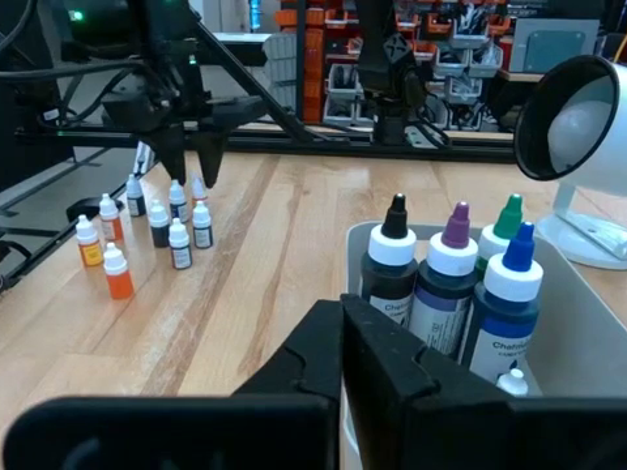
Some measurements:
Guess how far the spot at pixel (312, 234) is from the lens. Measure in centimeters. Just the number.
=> 45.7
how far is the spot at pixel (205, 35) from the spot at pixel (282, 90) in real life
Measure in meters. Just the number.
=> 2.116
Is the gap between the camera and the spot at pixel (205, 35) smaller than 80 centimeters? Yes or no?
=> Yes
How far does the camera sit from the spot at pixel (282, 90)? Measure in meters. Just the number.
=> 2.634
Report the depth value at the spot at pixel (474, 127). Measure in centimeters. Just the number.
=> 221.3
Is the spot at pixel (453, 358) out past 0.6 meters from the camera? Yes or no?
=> No
